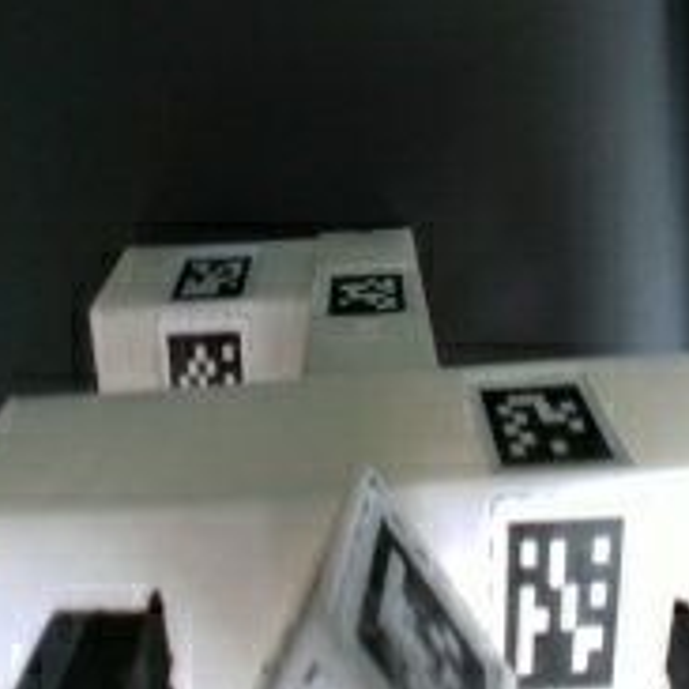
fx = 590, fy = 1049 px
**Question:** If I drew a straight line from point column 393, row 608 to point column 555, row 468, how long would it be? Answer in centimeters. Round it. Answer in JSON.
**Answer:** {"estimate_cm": 4}

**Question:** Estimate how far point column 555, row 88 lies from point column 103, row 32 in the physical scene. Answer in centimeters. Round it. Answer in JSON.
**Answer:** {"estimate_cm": 14}

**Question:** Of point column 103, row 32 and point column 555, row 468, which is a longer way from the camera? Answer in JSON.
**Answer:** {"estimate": "point column 103, row 32"}

